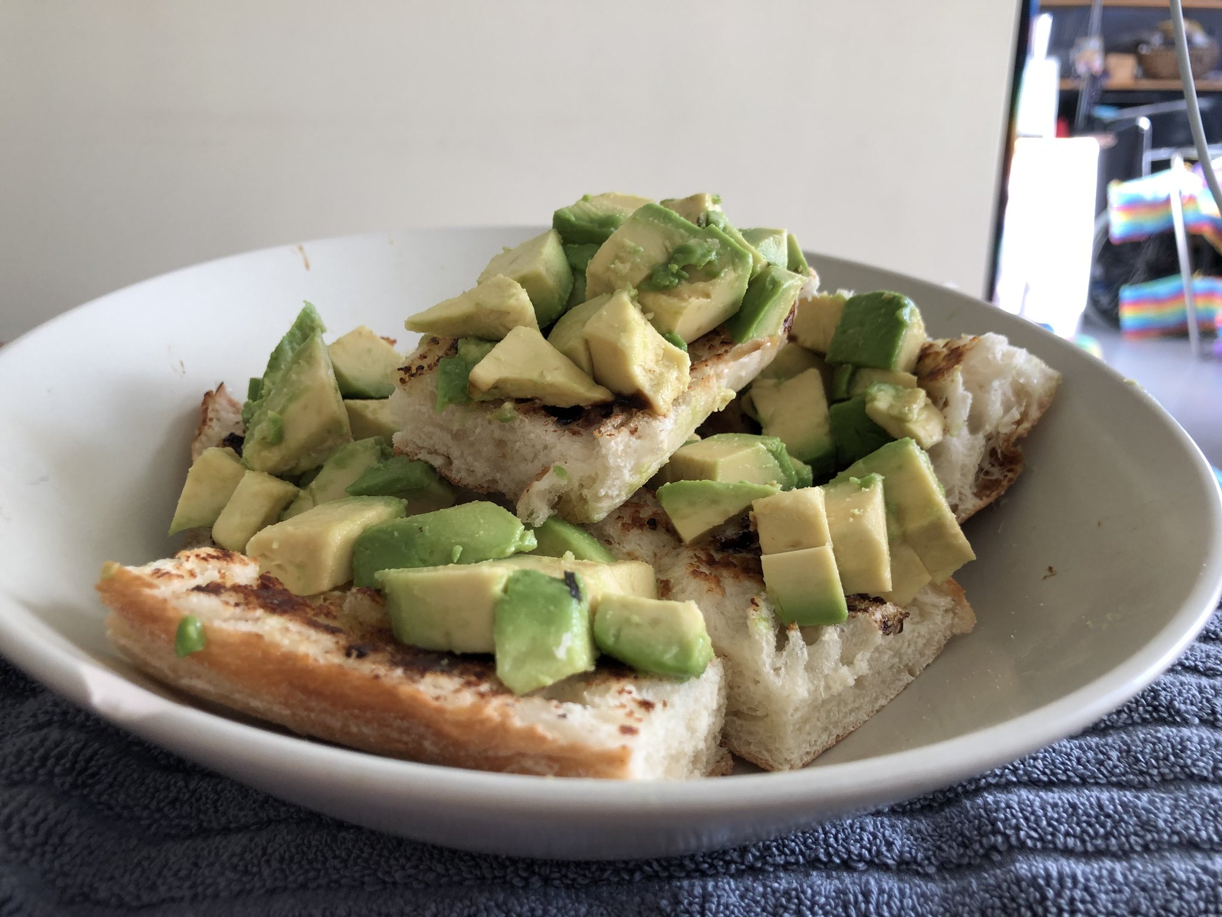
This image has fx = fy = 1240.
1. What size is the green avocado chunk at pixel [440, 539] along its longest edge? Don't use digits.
Three centimetres.
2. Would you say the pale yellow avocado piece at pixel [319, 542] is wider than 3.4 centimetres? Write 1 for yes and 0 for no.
0
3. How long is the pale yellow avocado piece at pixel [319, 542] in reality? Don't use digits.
Three centimetres.
